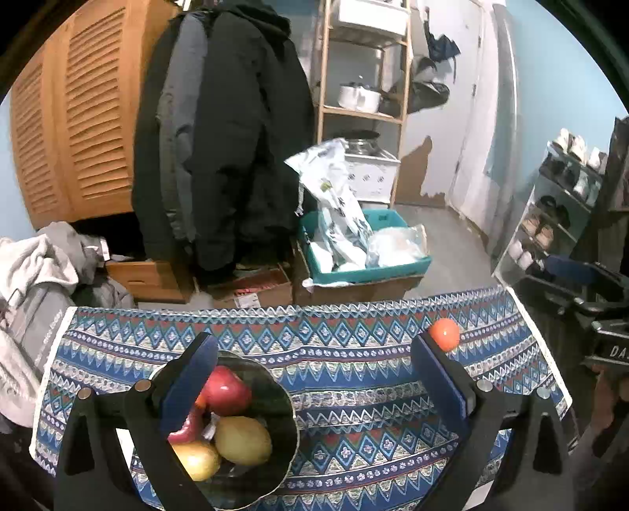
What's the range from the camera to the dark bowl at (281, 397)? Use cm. ~28.9 centimetres
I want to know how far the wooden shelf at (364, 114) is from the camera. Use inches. ~26.2 inches
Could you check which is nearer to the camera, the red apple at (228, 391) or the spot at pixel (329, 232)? the red apple at (228, 391)
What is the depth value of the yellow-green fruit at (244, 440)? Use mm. ~224 millimetres
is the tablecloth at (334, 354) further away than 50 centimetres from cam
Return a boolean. false
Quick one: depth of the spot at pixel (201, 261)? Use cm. ~58.0 centimetres
